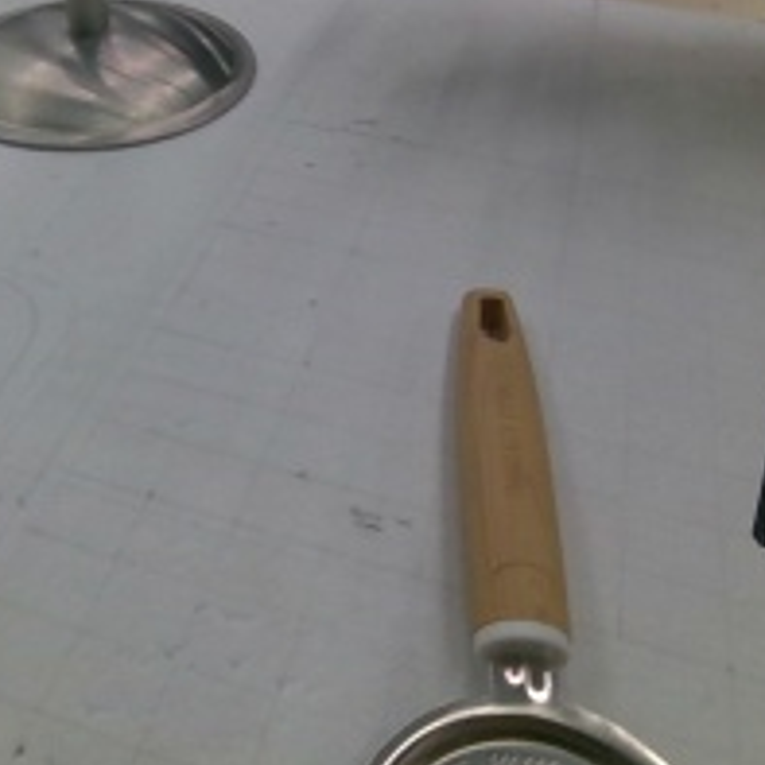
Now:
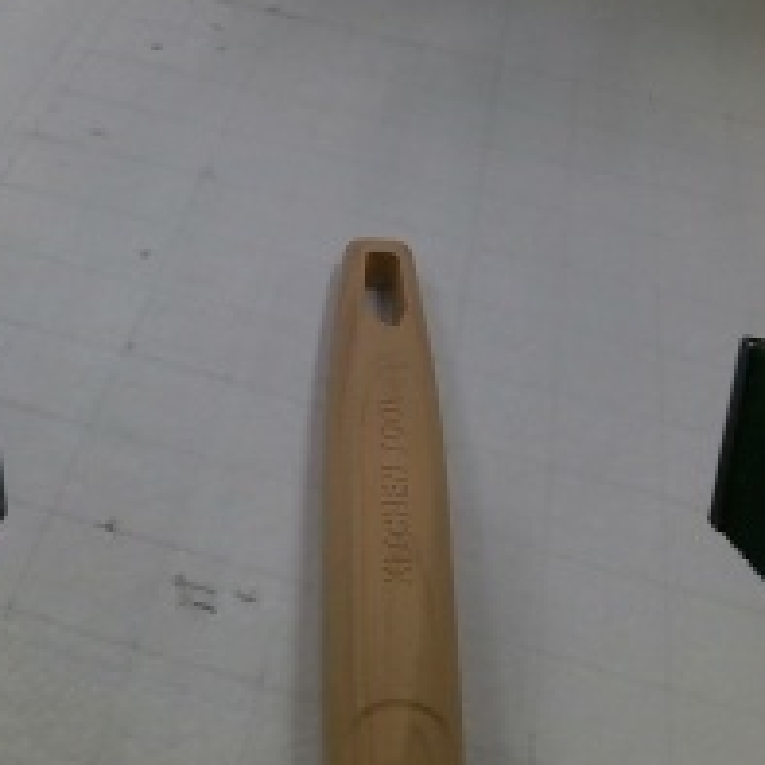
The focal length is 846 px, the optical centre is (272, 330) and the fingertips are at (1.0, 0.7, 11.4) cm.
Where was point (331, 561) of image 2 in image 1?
[467, 489]
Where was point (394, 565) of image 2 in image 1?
[512, 486]
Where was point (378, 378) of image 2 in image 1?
[493, 374]
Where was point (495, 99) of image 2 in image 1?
[574, 199]
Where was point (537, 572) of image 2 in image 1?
[620, 516]
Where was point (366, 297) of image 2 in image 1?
[481, 324]
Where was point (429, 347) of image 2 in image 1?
[530, 363]
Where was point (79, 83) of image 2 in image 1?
[255, 190]
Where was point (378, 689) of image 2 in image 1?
[506, 555]
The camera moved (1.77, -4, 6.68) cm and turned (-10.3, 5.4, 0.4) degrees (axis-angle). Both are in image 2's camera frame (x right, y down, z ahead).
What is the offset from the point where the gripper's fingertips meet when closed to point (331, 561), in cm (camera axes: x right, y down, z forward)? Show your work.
In image 1: (467, 489)
Lens distortion: small
With the camera's turn undone = (467, 489) rotated by (10.3, -5.4, -0.4) degrees = (382, 333)
Disparity in y = 333 - 561 = -228 px
Pixels from centre = 333 - 330 = 3 px
Depth = (focal length * move down - pixels from centre * move ahead) / disparity = (846 * (-4) - 3 * 6.68) / (-228) = (-3384 - 20.04) / (-228) = -3404.04 / (-228) = 14.9 cm
Right of the camera = (x - centre x) * depth / focal length = (331 - 272) * 14.9 / 846 = 1.0 cm
Down from the camera = (y - centre y) * depth / focal length = (561 - 330) * 14.9 / 846 = 4.1 cm
Offset = (right, down, depth) - fingertips = (1.0, 4.1, 14.9) - (1.0, 0.7, 11.4) = (0.0, 3.4, 3.5) cm
Between the fingers? no
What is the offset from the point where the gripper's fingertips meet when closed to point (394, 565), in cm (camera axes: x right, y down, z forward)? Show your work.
In image 1: (512, 486)
Lens distortion: small
With the camera's turn undone = (512, 486) rotated by (10.3, -5.4, -0.4) degrees = (425, 329)
Disparity in y = 329 - 565 = -236 px
Pixels from centre = 329 - 330 = -1 px
Depth = (focal length * move down - pixels from centre * move ahead) / disparity = (846 * (-4) - (-1) * 6.68) / (-236) = (-3384 - (-6.68)) / (-236) = -3377.32 / (-236) = 14.3 cm
Right of the camera = (x - centre x) * depth / focal length = (394 - 272) * 14.3 / 846 = 2.1 cm
Down from the camera = (y - centre y) * depth / focal length = (565 - 330) * 14.3 / 846 = 4.0 cm
Offset = (right, down, depth) - fingertips = (2.1, 4.0, 14.3) - (1.0, 0.7, 11.4) = (1.1, 3.3, 2.9) cm
Between the fingers? no
